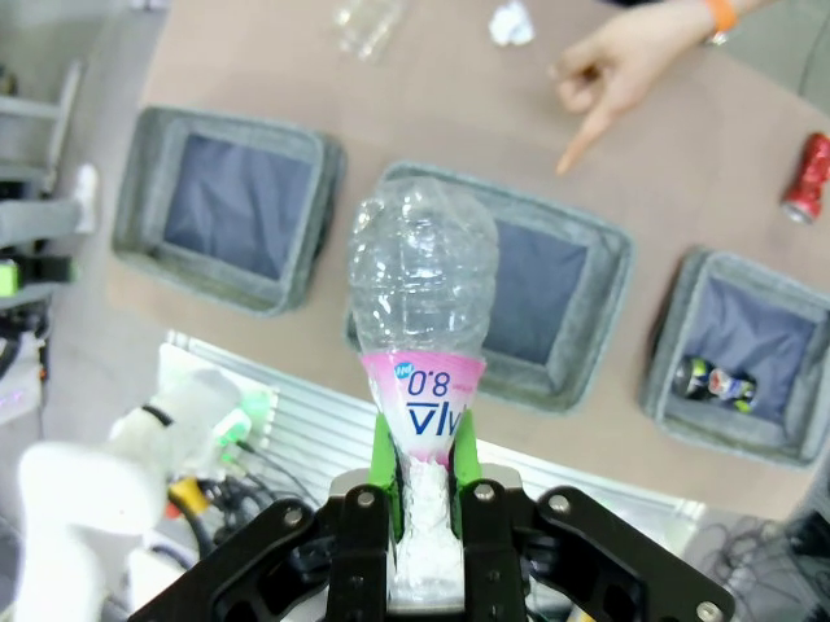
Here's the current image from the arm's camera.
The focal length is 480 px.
**Given the bottle @ [424, 240] and the red can, return the one farther from the camera.**
the red can

**How wide is the bottle @ [424, 240] where the fingers would close on it, in mm?**
about 39 millimetres

**how far between the bottle @ [424, 240] and the red can @ [802, 200]
(in mm)**
about 593 millimetres

**If you measured the bottle @ [424, 240] with a tape, what would you get along its longest side, in mm?**
about 78 millimetres

